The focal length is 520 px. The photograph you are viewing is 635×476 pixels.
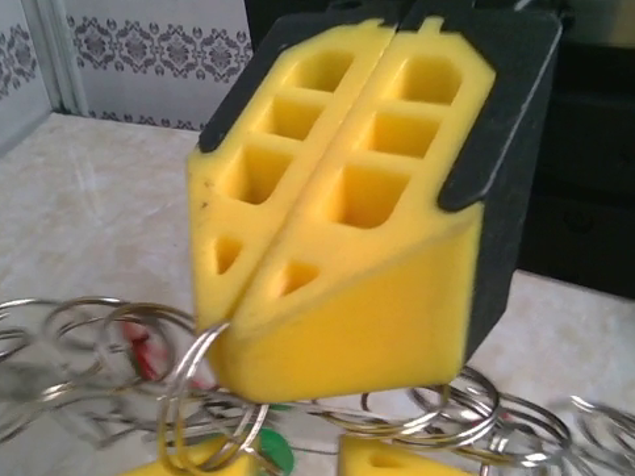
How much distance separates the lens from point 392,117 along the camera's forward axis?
81 mm

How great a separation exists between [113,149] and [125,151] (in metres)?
0.017

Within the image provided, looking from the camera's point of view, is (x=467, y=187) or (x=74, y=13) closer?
(x=467, y=187)

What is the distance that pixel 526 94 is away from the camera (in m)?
0.075

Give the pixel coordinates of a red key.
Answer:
[153,345]

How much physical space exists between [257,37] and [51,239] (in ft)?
1.442

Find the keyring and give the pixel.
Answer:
(80, 378)

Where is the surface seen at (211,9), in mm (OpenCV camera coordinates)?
(-136, -289, 667)

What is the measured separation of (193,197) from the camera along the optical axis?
8.3cm

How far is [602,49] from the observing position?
10.3 centimetres

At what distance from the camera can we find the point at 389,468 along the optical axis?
0.244 feet

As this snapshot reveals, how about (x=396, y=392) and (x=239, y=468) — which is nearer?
(x=239, y=468)

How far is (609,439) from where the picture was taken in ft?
1.180

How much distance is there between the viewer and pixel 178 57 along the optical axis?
27.96 inches

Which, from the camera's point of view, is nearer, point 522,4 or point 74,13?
point 522,4

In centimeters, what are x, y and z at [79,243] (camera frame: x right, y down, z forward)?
(-23.0, 0.6, 48.9)

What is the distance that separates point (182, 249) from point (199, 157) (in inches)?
16.60

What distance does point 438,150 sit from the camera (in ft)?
0.244

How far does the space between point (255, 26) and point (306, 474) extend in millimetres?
284
